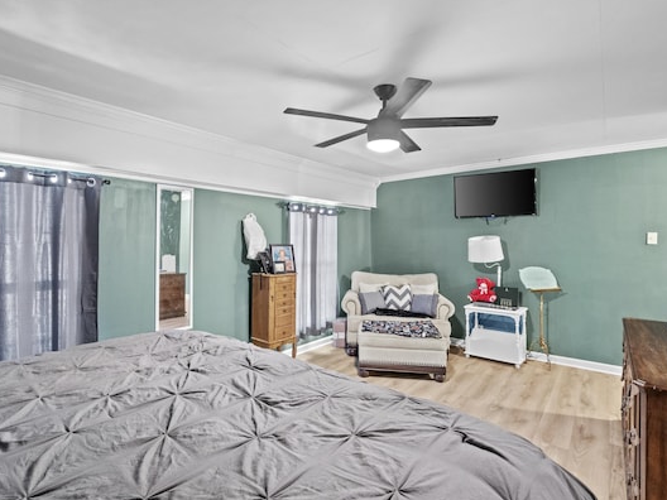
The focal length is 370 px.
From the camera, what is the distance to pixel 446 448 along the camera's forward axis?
1190mm

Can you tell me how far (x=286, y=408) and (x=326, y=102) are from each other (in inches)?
88.2

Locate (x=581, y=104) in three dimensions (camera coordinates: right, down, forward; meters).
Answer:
(1.92, -1.13, 2.96)

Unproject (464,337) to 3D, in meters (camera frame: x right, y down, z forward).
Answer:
(1.75, 1.18, 5.05)

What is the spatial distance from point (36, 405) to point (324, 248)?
13.0ft

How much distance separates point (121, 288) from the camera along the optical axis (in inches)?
124

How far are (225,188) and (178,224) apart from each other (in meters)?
0.63

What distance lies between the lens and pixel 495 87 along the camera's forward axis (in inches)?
103

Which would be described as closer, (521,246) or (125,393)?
(125,393)

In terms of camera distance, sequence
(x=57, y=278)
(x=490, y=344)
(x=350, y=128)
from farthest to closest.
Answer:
(x=490, y=344) → (x=350, y=128) → (x=57, y=278)

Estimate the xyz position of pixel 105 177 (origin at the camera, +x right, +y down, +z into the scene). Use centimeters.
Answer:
(-192, -61, 302)

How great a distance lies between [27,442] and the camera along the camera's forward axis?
3.73 ft

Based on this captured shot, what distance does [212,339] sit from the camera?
2404 millimetres

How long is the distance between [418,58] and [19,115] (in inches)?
106

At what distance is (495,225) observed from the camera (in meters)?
4.82

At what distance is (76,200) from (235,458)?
8.72 ft

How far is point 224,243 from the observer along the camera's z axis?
13.0 feet

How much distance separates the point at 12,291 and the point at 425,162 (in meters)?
4.44

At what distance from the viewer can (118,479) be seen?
3.23 ft

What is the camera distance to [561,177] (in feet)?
14.4

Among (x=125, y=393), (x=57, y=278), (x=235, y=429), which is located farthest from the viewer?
(x=57, y=278)

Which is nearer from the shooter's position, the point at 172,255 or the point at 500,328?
the point at 172,255

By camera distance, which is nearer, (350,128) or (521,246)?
(350,128)
